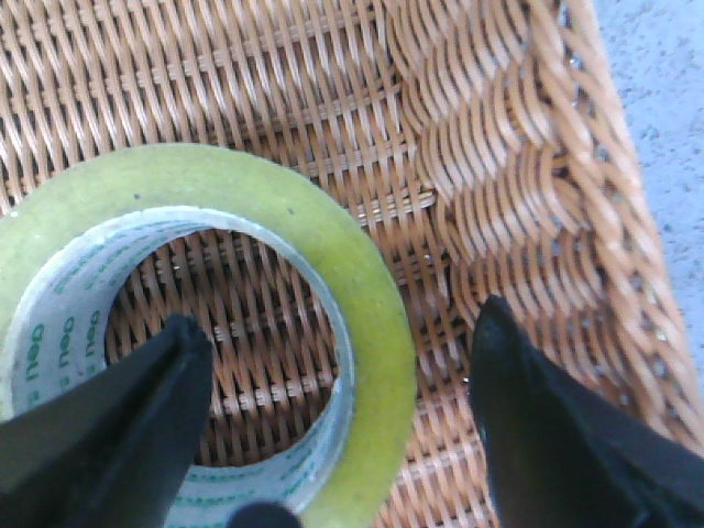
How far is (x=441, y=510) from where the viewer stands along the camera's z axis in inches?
7.12

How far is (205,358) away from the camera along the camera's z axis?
0.354 ft

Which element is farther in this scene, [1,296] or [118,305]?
[118,305]

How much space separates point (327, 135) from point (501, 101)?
0.066 meters

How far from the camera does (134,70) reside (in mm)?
190

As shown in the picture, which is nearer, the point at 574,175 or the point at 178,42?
the point at 574,175

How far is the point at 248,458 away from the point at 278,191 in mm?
102

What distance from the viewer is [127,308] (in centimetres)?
18.2

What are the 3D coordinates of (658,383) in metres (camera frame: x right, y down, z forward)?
(0.072, 0.034, 0.127)

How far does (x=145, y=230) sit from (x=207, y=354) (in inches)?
1.80

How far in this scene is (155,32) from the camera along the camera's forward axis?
7.37 inches

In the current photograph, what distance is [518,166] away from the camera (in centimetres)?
14.5

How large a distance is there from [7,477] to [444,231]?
0.139m

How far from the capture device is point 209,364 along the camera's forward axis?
0.111 metres

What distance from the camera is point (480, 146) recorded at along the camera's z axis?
15.4 cm

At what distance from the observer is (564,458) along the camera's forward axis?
80 mm

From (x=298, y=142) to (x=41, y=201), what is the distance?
8.3 centimetres

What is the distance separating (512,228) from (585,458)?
0.083 m

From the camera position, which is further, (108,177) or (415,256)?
(415,256)

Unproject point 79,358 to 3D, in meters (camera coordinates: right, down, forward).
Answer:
(-0.081, 0.035, 0.161)

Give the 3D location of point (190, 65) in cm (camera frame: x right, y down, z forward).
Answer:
(-5.6, -6.0, 18.6)
